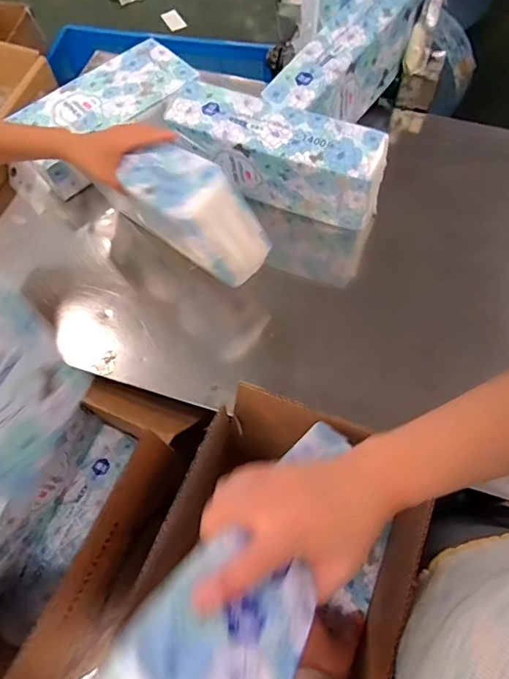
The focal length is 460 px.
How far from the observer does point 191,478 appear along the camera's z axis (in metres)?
0.517

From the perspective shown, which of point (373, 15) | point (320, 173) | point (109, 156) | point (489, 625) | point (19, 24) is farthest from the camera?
point (19, 24)

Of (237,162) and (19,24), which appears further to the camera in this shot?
(19,24)

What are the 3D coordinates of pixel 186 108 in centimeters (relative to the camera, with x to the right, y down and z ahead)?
(-11.0, -37.6, 74.9)

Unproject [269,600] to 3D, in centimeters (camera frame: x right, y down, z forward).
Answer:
(1.0, 16.4, 29.4)

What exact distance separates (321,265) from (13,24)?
56.26 inches

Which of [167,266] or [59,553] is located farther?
[167,266]

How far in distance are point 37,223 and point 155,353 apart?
352mm

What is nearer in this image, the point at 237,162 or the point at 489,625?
the point at 489,625

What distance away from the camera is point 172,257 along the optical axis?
864 mm

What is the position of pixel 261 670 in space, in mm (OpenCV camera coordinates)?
(4, 185, 261)

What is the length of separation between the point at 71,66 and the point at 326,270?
139.0cm

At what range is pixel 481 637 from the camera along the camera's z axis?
0.871ft

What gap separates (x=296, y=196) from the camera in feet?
2.604

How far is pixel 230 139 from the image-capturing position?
2.399 ft

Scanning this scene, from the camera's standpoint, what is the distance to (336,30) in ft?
2.599

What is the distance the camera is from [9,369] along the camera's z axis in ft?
1.530

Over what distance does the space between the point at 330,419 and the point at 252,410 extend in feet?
0.315

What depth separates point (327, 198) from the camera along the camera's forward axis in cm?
77.3

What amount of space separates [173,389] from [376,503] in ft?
1.469

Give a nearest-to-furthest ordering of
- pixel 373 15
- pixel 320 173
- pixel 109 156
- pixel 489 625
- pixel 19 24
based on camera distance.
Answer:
pixel 489 625 → pixel 109 156 → pixel 320 173 → pixel 373 15 → pixel 19 24

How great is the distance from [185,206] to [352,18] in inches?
20.70

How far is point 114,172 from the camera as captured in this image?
2.105ft
